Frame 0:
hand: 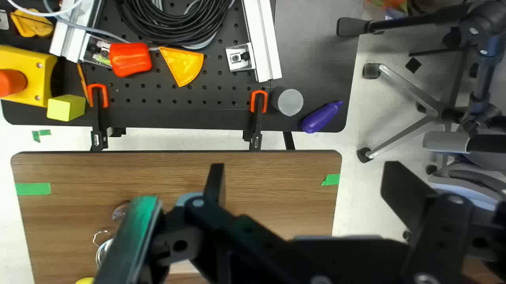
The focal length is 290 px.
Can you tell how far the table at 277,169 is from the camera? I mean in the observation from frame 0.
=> ~583mm
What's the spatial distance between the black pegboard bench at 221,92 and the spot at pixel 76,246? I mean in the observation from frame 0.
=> ~432mm
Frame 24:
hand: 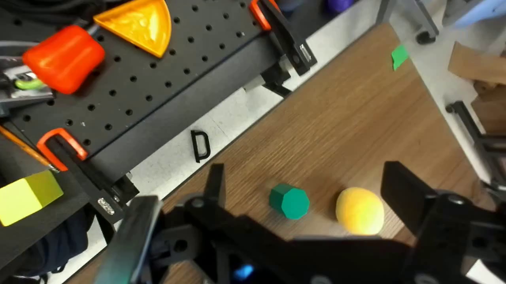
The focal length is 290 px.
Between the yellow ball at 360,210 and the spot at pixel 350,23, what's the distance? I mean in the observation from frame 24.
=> ~1077mm
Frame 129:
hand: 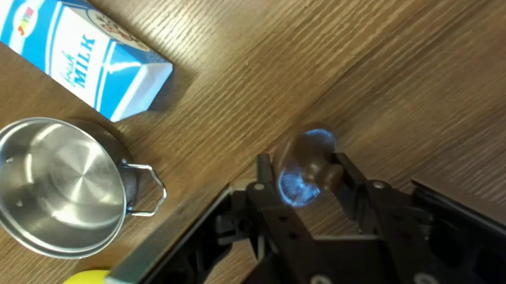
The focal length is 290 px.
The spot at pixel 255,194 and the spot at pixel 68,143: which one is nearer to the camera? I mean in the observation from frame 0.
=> the spot at pixel 255,194
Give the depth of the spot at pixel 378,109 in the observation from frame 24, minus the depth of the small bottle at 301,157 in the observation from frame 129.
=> 277mm
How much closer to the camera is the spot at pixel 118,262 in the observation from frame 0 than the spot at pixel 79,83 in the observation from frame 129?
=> 74mm
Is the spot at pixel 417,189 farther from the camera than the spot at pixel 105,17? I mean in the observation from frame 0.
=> no
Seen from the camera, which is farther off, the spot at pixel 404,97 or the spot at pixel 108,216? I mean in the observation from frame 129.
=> the spot at pixel 108,216
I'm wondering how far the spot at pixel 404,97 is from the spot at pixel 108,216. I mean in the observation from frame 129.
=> ~227mm
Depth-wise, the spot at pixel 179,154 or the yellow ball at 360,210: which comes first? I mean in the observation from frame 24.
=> the yellow ball at 360,210
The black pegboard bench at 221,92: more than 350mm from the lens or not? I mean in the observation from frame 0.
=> yes
